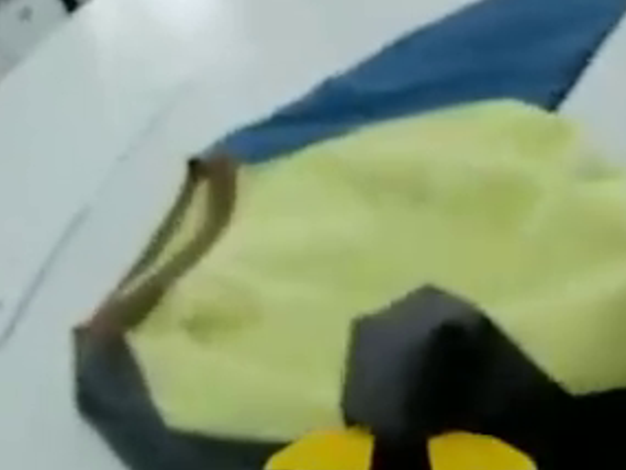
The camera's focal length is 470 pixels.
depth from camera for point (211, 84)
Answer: The camera sees point (211, 84) at a depth of 384 mm.
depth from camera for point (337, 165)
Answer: The camera sees point (337, 165) at a depth of 262 mm.
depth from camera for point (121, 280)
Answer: The camera sees point (121, 280) at a depth of 268 mm.
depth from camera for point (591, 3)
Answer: The camera sees point (591, 3) at a depth of 306 mm.
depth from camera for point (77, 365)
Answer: The camera sees point (77, 365) at a depth of 231 mm.
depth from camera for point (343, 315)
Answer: The camera sees point (343, 315) at a depth of 198 mm.
